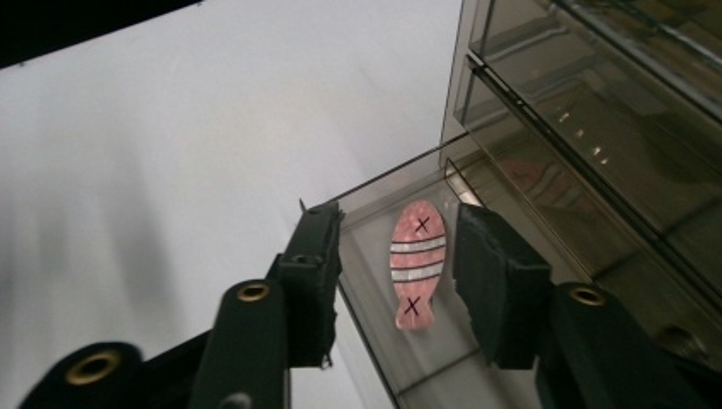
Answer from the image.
Prompt: Which is closer to the camera if you compare pixel (212, 234) and the pink fish clip at (418, 263)?
a. the pink fish clip at (418, 263)
b. pixel (212, 234)
Response: a

Prompt: In this photo, does the pulled-out drawer at (443, 358) lie less than 30 centimetres from the point the shot was taken from?
a. Yes
b. No
Response: a

Prompt: Which is the far one, pixel (504, 357) or pixel (235, 33)?
a. pixel (504, 357)
b. pixel (235, 33)
Response: b

Prompt: Which sits in front relative to the camera, pixel (171, 24) or pixel (593, 155)?
a. pixel (171, 24)
b. pixel (593, 155)
Response: b

Prompt: How far is the pink fish clip at (418, 263) from the pulled-out drawer at (443, 358)?
a. 6 centimetres
b. 4 centimetres
Response: b

Prompt: What's the camera's distance to pixel (31, 293)?
a. 12 centimetres
b. 18 centimetres
Response: b

